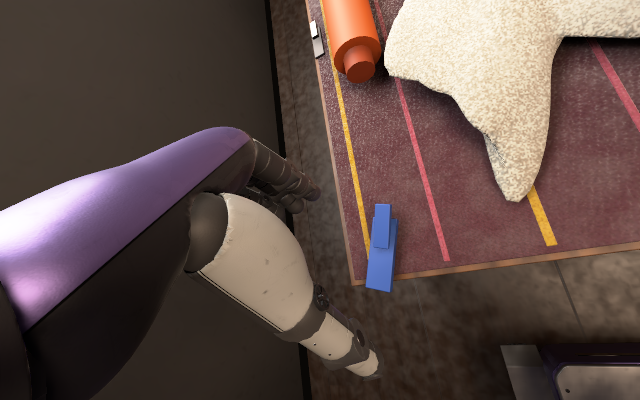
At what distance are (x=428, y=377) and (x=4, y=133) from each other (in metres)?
1.495

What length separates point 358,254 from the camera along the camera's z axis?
1.690 ft

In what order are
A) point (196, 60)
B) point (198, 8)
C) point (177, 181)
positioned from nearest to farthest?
1. point (177, 181)
2. point (196, 60)
3. point (198, 8)

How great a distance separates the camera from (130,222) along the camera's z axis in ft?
0.290

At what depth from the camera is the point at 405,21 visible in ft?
1.631

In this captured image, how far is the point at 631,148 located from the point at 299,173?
1.477ft

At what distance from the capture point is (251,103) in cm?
152.8

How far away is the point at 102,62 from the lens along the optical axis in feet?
2.805

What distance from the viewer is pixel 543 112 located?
39.3 cm

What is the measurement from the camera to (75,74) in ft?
2.552

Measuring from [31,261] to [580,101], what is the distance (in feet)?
1.931

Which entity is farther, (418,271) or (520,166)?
(418,271)

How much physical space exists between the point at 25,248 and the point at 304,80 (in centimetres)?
177.5

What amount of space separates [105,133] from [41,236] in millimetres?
962

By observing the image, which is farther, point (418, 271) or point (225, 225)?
point (418, 271)

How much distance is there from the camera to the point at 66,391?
75 millimetres

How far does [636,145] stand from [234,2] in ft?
6.570

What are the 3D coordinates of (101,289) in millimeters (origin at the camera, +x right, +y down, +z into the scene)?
(-62, 25, 75)

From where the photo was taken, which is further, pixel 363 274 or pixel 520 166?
pixel 363 274

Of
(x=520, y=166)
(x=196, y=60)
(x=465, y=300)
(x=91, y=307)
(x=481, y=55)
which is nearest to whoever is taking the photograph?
(x=91, y=307)

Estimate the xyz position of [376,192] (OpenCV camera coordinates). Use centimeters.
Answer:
(11.2, -1.5, 52.2)

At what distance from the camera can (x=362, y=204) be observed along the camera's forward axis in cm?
53.1

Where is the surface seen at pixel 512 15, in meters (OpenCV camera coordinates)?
(0.300, -0.288, 0.410)
